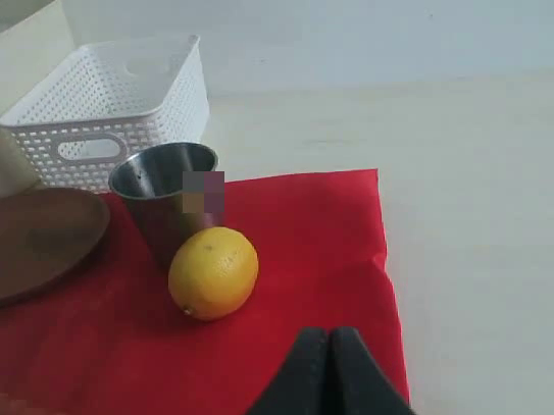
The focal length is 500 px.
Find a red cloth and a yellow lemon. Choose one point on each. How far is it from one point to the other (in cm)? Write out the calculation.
Red cloth: at (103, 351), depth ~ 33.4 cm
Yellow lemon: at (214, 267), depth ~ 32.1 cm
Offset across the image ~ 9.4 cm
Depth offset = 33.4 - 32.1 = 1.3 cm
Total distance = sqrt(offset across the image**2 + depth offset**2) = sqrt(9.4**2 + 1.3**2) = 9.5 cm
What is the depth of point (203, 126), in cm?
58.5
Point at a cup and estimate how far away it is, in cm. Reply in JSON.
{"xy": [148, 183], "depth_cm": 39.7}
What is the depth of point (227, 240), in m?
0.338
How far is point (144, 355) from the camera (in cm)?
33.0
